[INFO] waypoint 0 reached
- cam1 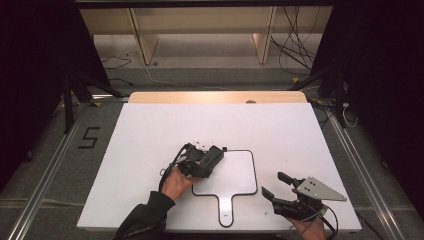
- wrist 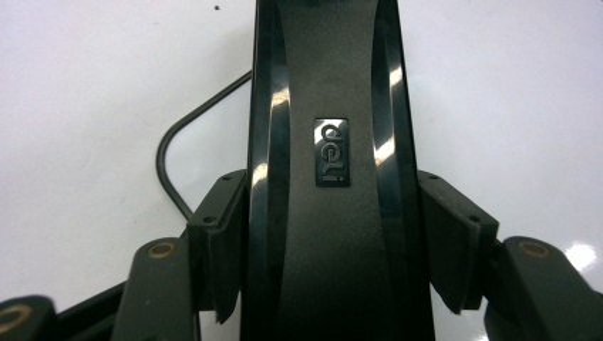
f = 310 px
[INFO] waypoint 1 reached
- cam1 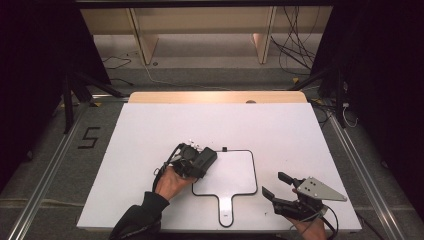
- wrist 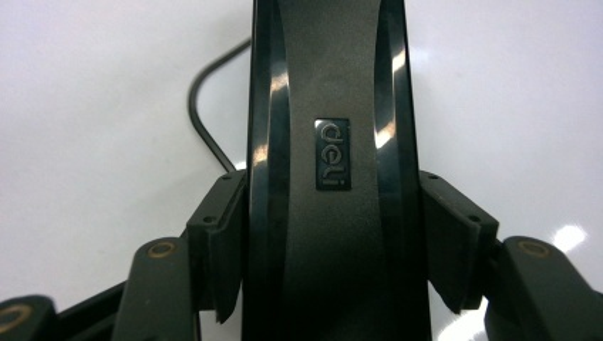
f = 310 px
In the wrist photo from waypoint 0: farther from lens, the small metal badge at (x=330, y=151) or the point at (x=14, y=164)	point at (x=14, y=164)
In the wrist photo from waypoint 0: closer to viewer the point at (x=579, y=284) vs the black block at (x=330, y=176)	point at (x=579, y=284)
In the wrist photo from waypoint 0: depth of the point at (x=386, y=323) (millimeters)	75
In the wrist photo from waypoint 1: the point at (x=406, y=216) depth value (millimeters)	82
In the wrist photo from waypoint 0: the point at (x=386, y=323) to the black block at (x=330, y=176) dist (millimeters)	38
